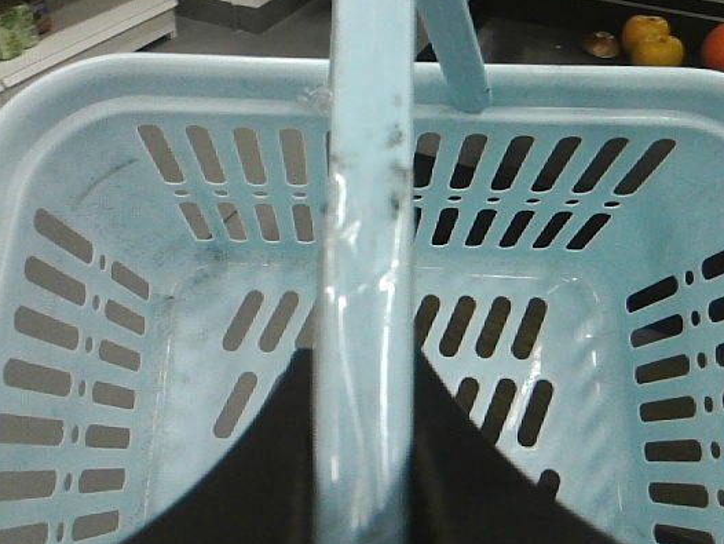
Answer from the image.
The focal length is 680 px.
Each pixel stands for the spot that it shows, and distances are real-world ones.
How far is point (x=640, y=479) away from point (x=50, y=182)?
26.0 centimetres
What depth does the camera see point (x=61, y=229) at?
25.0 centimetres
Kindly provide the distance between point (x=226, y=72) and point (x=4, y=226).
8.4 centimetres
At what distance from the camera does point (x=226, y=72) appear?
21.4 centimetres
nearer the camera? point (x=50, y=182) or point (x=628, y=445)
Point (x=50, y=182)
